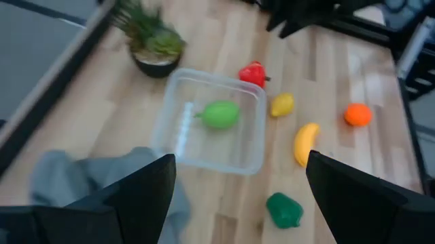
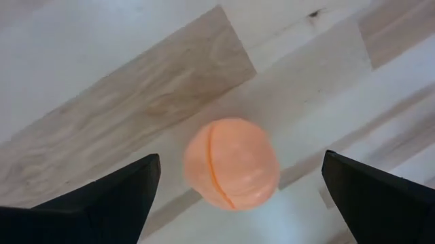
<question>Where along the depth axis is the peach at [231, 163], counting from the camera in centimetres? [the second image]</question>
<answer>About 10.7 cm from the camera.</answer>
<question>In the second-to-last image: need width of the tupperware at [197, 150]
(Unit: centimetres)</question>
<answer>Approximately 17.0 cm.</answer>
